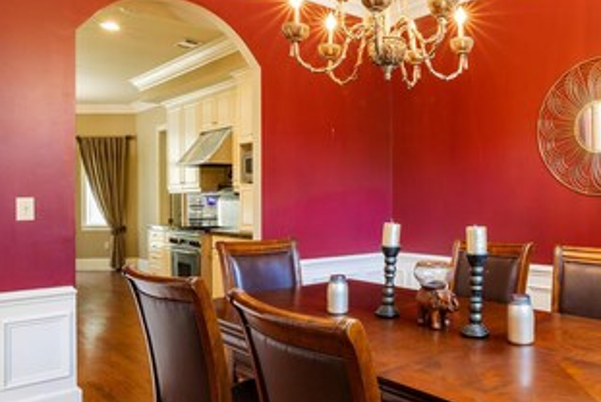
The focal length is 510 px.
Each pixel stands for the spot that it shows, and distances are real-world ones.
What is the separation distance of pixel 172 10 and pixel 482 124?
226cm

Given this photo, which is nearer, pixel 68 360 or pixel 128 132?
pixel 68 360

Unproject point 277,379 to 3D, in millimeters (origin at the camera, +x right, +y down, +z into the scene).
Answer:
(-41, 403, 1175)

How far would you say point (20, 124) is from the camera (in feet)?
9.70

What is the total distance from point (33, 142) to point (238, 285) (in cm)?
136

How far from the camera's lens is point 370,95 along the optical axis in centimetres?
423

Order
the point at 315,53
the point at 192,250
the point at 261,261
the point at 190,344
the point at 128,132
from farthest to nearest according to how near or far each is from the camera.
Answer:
the point at 128,132 > the point at 192,250 > the point at 315,53 > the point at 261,261 > the point at 190,344

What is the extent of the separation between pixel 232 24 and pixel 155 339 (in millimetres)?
2425

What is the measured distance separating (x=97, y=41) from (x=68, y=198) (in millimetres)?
3143

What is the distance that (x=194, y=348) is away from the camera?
5.24ft

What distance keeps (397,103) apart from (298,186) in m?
1.19

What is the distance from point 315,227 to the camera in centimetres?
393

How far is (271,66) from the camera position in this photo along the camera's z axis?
374 centimetres

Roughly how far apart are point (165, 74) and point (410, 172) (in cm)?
379

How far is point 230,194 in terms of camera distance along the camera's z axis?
6087mm

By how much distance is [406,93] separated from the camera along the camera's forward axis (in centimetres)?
419

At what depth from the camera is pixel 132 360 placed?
410cm

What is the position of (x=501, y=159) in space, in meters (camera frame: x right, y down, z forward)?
(1.45, -0.30, 3.43)

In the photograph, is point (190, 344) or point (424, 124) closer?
point (190, 344)

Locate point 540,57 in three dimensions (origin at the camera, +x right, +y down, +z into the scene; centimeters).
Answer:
(161, -97, 316)

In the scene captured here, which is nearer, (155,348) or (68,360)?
(155,348)

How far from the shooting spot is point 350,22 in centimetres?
414

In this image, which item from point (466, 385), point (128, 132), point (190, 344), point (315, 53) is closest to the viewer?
point (466, 385)
